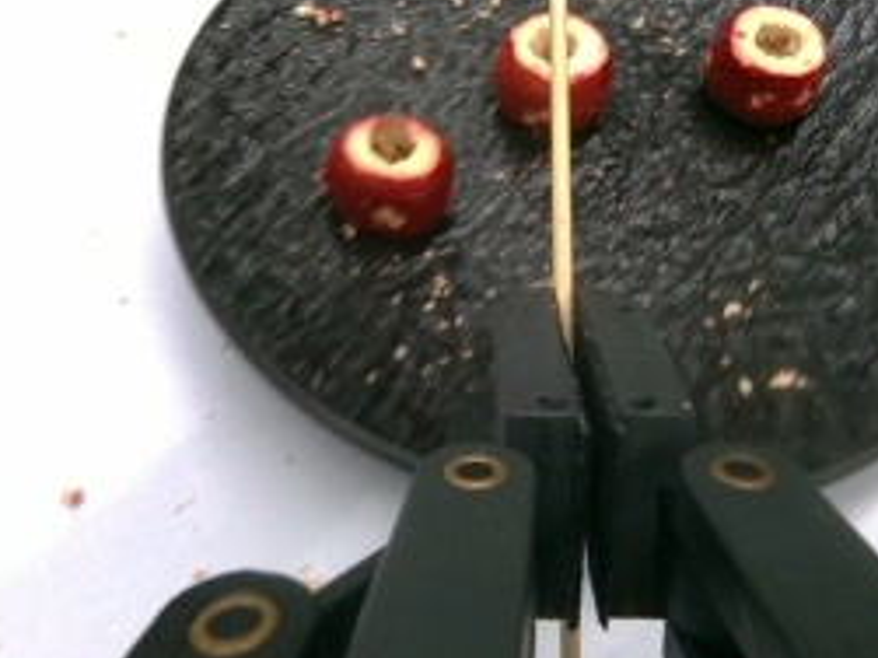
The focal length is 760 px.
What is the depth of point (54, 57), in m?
0.221
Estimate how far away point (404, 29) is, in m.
0.215
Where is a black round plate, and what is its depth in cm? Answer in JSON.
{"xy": [809, 246], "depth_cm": 18.3}
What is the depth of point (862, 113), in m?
0.203
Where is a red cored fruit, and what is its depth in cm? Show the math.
Pixel: (767, 54)
Edges: (743, 120), (789, 7)
Size in pixels = sqrt((789 - 743)**2 + (120 - 7)**2) = 122 px
Actual size ~ 3.3 cm
Distance from the camera = focal length * actual size / size in pixels = 760 * 3.3 / 122 = 20.6 cm
